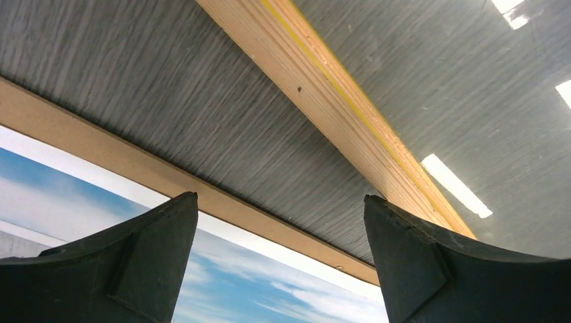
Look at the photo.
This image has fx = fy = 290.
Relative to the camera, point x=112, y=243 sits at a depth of 8.1 cm.
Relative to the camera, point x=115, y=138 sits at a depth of 13.7 cm.
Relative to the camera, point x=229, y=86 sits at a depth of 12.4 cm.
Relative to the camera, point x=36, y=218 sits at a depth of 17.0 cm.
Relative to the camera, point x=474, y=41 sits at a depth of 11.0 cm.
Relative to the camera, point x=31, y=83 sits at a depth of 12.5 cm.
